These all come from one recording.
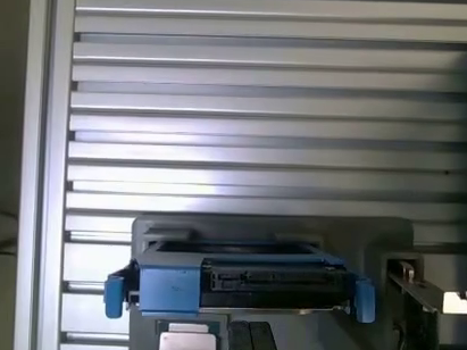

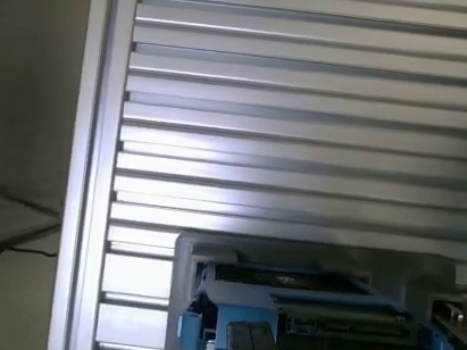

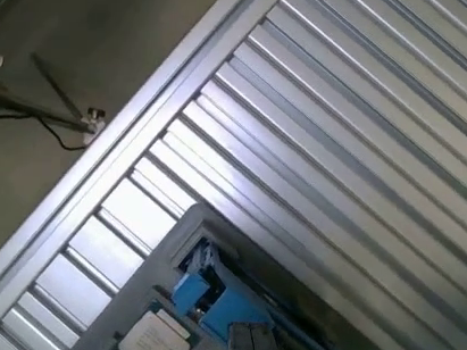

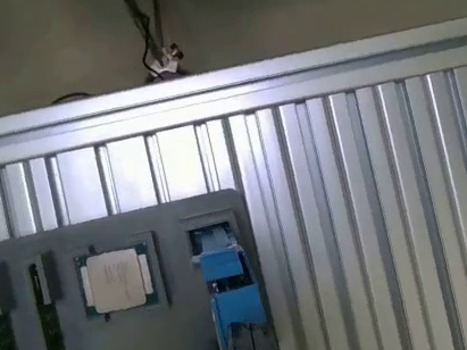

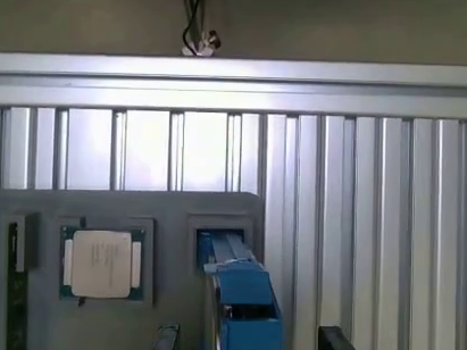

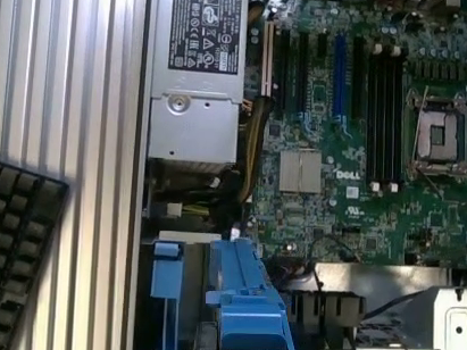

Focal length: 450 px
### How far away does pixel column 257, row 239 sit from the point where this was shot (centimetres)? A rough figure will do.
46 centimetres

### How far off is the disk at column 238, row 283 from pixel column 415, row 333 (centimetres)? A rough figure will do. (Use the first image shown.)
16 centimetres

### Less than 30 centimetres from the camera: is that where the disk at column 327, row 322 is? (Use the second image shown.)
yes

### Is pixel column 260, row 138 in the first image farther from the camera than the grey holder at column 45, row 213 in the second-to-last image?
yes

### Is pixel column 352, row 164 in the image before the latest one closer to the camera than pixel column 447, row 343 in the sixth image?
yes

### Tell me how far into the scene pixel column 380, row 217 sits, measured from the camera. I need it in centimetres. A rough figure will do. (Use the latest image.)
49 centimetres

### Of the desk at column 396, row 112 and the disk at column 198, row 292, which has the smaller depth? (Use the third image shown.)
the disk

